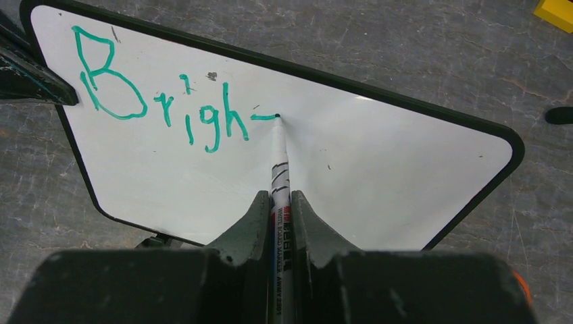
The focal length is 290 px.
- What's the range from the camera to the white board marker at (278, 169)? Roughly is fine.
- About 6 in
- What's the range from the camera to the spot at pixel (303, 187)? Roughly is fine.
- About 8 in
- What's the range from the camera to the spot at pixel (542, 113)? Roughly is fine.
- About 13 in
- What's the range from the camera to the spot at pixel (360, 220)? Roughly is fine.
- About 9 in
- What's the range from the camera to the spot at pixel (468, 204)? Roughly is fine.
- About 8 in
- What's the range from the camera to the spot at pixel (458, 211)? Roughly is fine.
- About 8 in
